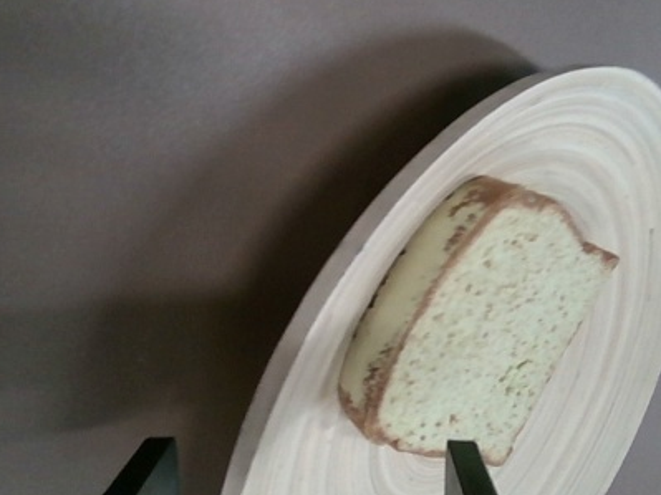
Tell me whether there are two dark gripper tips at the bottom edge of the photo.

Yes, there are two.

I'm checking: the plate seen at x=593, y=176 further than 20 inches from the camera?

no

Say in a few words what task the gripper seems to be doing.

Reaching for food on a dish

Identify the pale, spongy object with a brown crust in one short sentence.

It is a slice of bread or loaf cake.

